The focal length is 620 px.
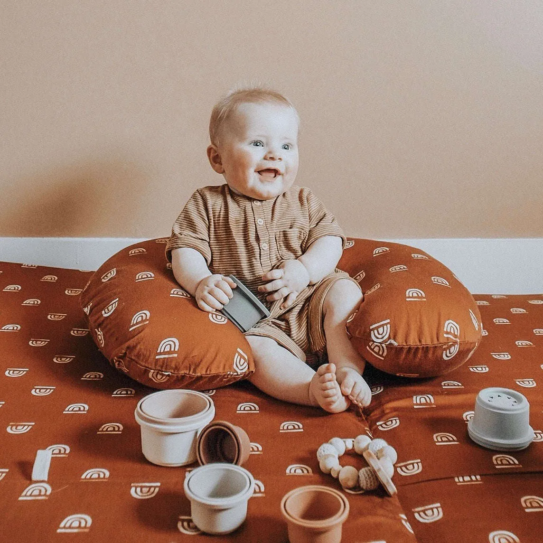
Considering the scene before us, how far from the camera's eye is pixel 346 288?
130 cm

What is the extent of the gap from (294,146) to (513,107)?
850 millimetres

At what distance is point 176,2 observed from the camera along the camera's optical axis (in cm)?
171

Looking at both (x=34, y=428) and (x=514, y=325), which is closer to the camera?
(x=34, y=428)

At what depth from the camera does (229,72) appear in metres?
1.76

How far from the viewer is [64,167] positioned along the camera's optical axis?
1820mm

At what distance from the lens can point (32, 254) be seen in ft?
6.22

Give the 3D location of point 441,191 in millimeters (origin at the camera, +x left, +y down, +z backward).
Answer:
(-521, -246, -1898)

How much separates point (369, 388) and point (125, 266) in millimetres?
588

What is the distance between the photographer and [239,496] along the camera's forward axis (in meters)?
0.75

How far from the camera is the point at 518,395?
0.99 metres

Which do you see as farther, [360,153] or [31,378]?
[360,153]

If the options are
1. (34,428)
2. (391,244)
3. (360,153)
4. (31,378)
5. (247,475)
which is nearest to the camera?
(247,475)

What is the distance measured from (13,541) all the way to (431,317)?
0.79m

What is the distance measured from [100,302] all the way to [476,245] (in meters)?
1.23

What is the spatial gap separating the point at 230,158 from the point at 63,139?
718 mm

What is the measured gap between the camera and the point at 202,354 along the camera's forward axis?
112 centimetres

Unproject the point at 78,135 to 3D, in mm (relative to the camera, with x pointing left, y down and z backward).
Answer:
(561, -393, -1794)

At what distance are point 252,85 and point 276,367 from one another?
26.4 inches

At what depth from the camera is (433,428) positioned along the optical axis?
1020mm

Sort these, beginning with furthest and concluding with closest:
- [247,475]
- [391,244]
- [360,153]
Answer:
[360,153] → [391,244] → [247,475]

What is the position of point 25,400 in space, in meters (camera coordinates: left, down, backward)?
(0.44, 0.23, -1.11)

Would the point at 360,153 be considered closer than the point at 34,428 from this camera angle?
No
